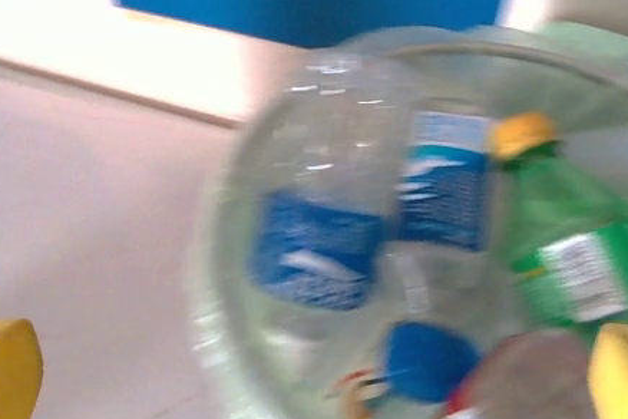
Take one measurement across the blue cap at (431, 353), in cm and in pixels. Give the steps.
True span ≈ 3.1 cm
Edge pixels: (423, 402), (437, 326)
Span in the image = √((437 - 423)² + (402 - 326)²) = 77 px
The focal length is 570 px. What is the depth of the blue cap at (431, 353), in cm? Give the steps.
Depth = focal length · true span / span in the image = 570 · 3.1 / 77 = 22.9 cm
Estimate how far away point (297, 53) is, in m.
0.595
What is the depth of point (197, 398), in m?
0.468
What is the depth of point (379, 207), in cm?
26.9
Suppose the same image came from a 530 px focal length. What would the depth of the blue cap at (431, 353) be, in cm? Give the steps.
Depth = focal length · true span / span in the image = 530 · 3.1 / 77 = 21.3 cm
